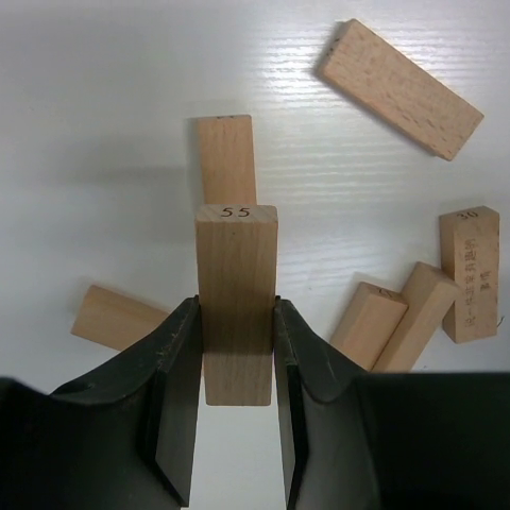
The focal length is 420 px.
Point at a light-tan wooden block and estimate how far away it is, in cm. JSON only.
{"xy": [362, 66], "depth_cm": 17.5}
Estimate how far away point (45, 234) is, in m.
0.209
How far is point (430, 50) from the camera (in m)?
0.187
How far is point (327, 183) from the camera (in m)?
0.208
